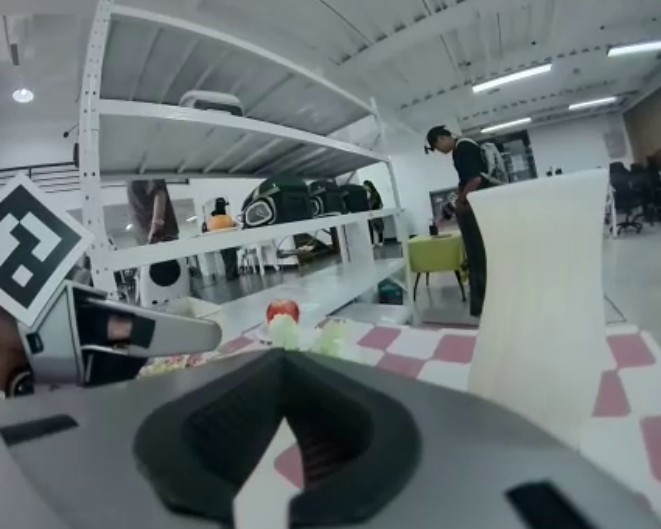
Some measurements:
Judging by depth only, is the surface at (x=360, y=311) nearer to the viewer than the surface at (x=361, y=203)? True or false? False.
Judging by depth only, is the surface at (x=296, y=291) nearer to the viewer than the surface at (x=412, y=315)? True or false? True.
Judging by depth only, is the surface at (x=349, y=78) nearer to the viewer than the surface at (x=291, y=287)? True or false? False.
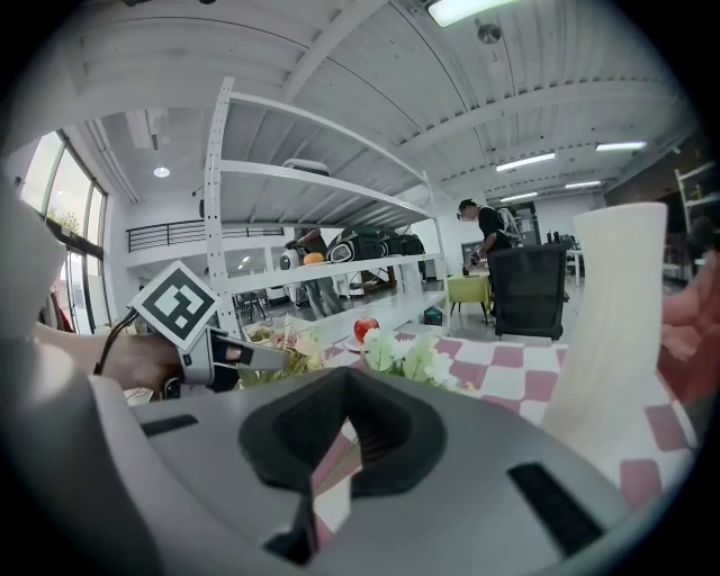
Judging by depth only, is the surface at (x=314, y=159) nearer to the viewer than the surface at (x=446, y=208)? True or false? True.
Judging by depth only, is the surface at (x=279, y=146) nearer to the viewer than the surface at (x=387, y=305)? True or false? True.
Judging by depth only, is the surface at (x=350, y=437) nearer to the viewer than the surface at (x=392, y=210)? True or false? True.
